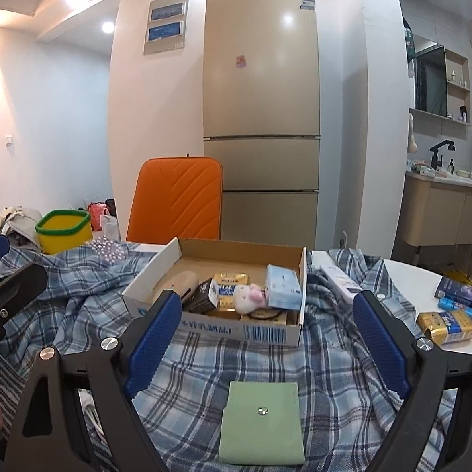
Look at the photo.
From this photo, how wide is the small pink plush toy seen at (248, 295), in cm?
3.8 cm.

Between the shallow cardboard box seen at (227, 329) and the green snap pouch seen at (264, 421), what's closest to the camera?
The green snap pouch.

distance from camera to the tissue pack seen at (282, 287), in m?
0.291 m.

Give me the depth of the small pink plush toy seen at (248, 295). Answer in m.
0.288 m.

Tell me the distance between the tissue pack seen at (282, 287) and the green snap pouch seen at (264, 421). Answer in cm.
15.9 cm.

